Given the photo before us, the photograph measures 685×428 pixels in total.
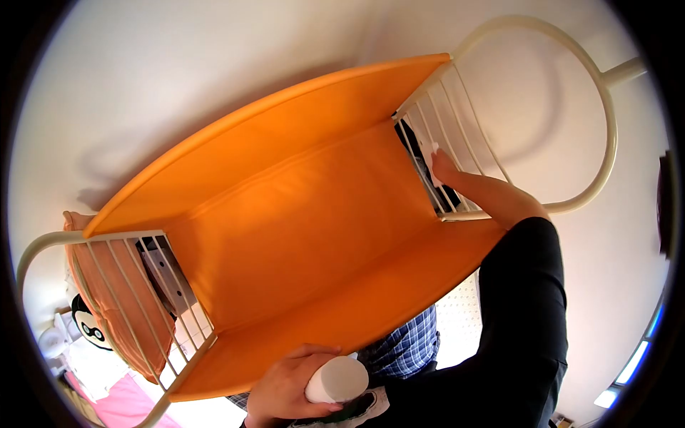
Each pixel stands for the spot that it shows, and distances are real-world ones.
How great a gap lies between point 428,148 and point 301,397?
0.58 metres

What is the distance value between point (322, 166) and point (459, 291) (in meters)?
0.56

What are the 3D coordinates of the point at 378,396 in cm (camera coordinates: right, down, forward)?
(4.8, 24.4, 19.8)

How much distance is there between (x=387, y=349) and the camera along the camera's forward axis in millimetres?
344

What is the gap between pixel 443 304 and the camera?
553 mm

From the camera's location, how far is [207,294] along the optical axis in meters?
0.48

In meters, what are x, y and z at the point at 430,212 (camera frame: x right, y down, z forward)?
(0.253, 0.017, 0.590)

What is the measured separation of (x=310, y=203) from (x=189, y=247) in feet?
1.22

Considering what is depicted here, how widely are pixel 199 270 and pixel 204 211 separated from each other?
16.7 cm

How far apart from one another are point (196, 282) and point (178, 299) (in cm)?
13.1

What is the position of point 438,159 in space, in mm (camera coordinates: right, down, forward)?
(241, -117, 502)

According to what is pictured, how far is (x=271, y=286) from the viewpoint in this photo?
508 millimetres

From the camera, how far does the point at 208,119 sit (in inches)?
13.07

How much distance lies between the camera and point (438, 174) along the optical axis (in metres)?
0.48

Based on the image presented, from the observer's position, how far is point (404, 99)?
491 mm

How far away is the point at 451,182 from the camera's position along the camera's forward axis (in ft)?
1.45

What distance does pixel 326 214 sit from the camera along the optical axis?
1.773 feet
